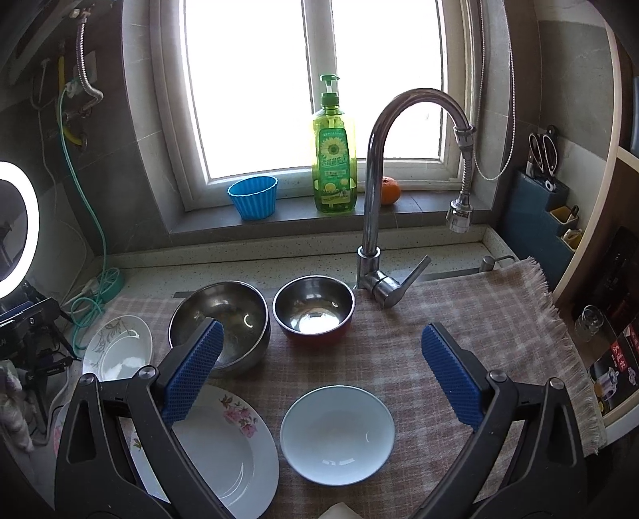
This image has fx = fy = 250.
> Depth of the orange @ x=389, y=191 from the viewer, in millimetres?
500 millimetres
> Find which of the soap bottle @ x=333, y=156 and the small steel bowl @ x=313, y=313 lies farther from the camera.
The soap bottle
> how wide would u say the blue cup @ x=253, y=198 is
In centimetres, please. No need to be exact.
10 centimetres
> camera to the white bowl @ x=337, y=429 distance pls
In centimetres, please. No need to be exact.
22 centimetres
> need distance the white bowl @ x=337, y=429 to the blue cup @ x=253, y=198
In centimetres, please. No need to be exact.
43 centimetres
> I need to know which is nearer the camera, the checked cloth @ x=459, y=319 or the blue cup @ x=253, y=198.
The checked cloth
